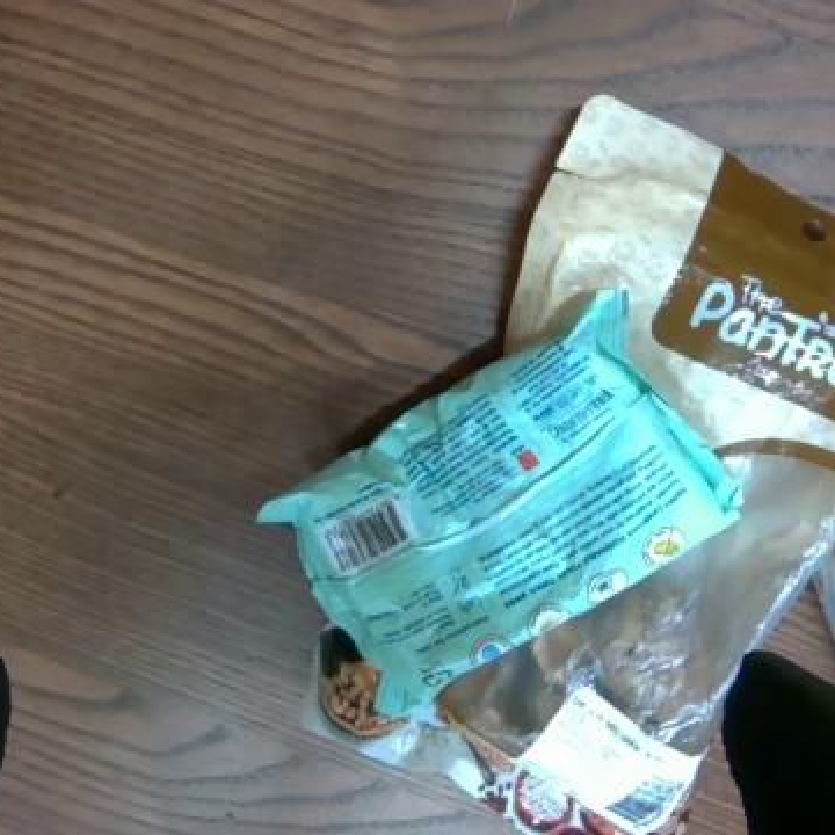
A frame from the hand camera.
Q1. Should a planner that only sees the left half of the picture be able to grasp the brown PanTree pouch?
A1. No

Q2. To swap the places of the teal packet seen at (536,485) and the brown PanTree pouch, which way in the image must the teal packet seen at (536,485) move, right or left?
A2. Right

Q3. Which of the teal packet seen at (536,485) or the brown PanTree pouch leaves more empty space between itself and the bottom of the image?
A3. The brown PanTree pouch

